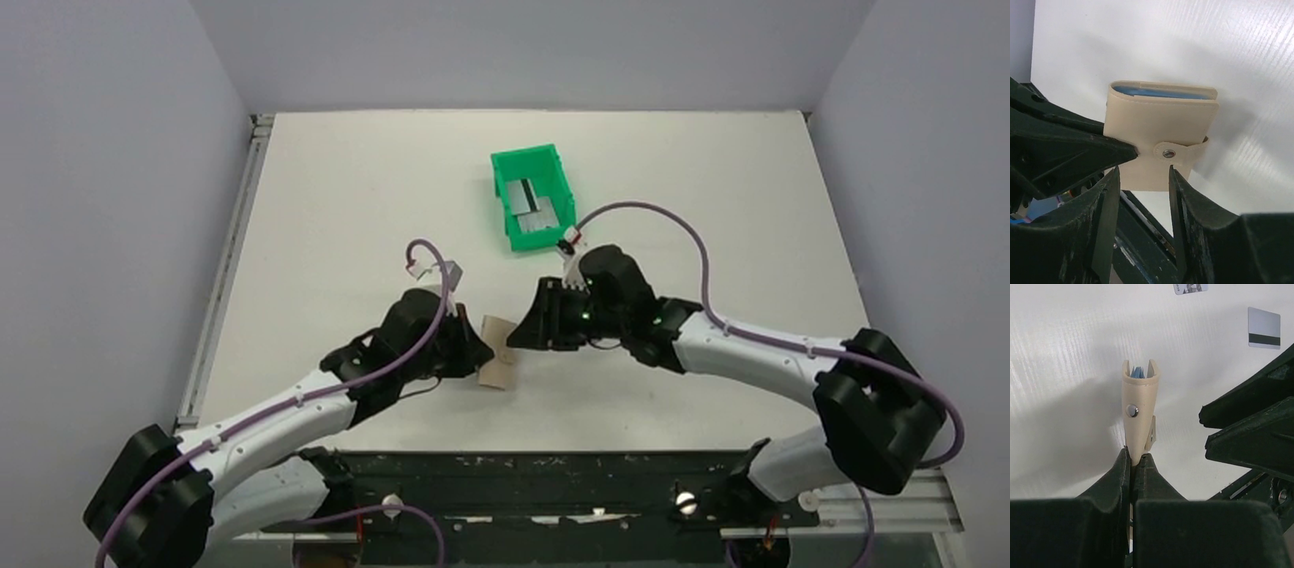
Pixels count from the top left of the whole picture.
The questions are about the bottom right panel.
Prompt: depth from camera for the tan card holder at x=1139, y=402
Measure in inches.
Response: Roughly 4.3in from the viewpoint.

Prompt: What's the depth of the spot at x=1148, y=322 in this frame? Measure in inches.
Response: Approximately 9.2in.

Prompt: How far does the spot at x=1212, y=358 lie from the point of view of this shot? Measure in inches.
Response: 11.4in or so.

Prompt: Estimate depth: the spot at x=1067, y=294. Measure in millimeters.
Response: The camera is 190mm from the spot at x=1067, y=294.

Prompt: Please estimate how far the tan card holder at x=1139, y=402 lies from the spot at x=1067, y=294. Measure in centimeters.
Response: They're about 14.1cm apart.

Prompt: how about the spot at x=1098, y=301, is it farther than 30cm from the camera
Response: No.

